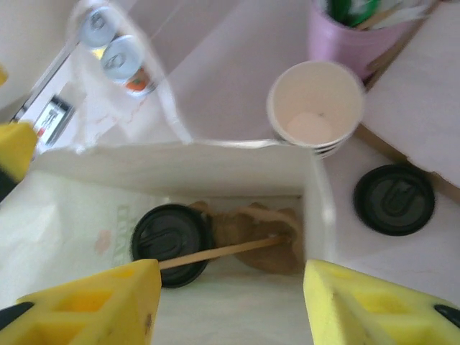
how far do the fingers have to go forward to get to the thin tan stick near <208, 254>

about 0.144 m

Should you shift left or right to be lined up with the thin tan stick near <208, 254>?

left

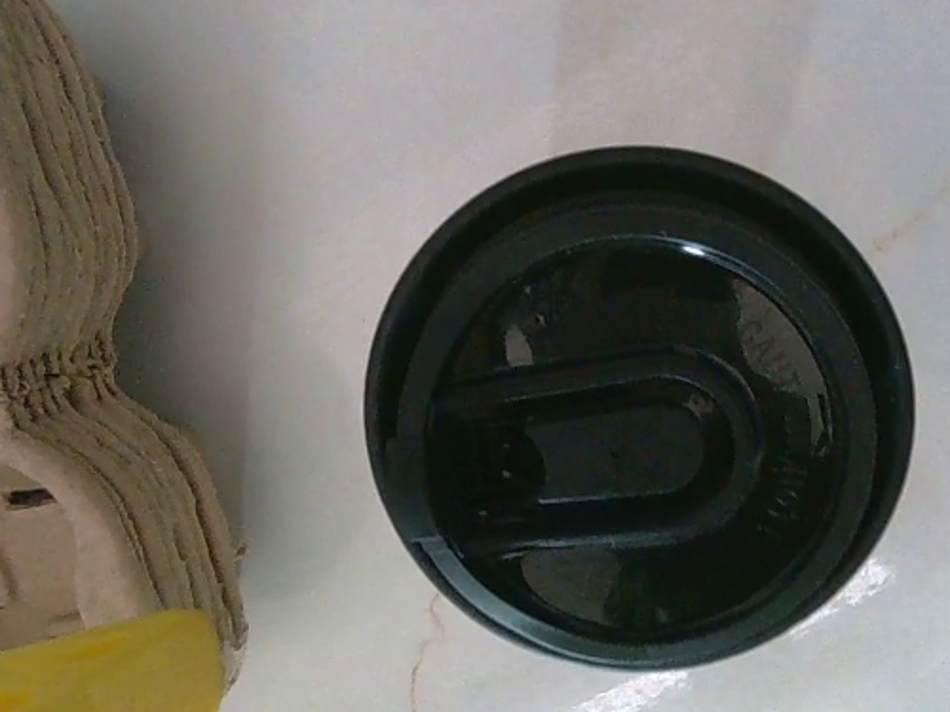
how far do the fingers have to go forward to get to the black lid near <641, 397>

about 0.029 m

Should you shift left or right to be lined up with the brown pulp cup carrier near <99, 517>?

left

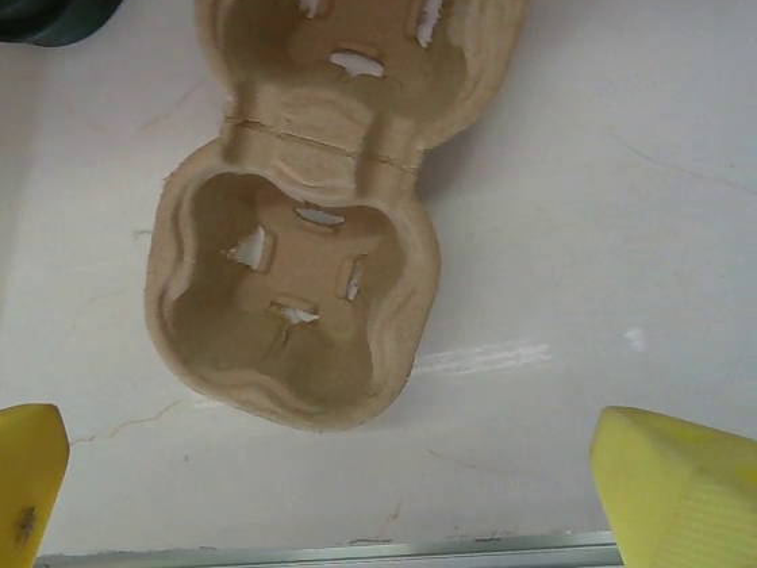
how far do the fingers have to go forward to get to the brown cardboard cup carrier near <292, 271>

about 0.134 m

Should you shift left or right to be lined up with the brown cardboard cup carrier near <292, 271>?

left

